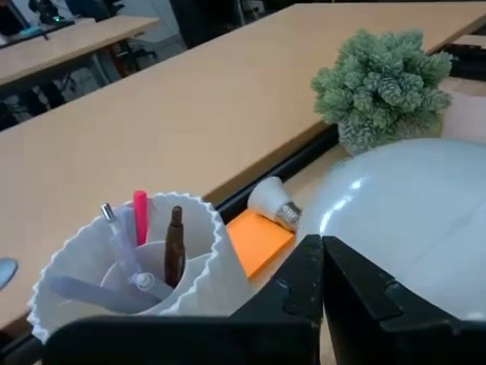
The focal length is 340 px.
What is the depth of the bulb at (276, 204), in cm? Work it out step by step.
Real size: about 3.5 cm
Endpoints: (269, 218), (285, 189)
Size in pixels = sqrt((285 - 269)^2 + (218 - 189)^2) = 33 px
Distance = focal length * real size / size in pixels = 340 * 3.5 / 33 = 36.1 cm
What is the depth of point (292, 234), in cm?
35.3
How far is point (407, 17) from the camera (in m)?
0.847
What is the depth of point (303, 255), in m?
0.089
